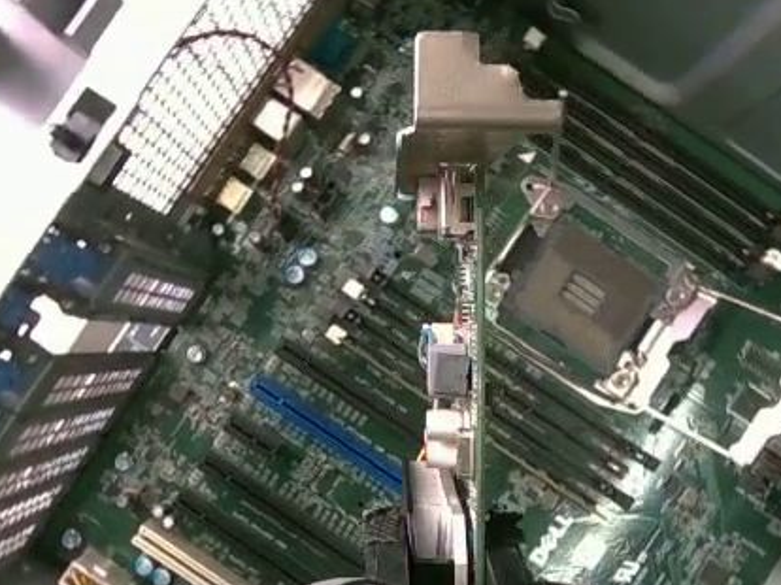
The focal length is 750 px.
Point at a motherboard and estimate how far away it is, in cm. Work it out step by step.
Pixel: (689, 374)
Edges: (187, 224), (765, 580)
Span in the image = √((765 − 187)² + (580 − 224)²) = 679 px
Actual span ≈ 30.1 cm
Depth = focal length × actual span ÷ span in the image = 750 × 30.1 ÷ 679 = 33.2 cm
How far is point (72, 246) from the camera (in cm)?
21.8
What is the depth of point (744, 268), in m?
0.33
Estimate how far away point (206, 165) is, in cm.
29.9
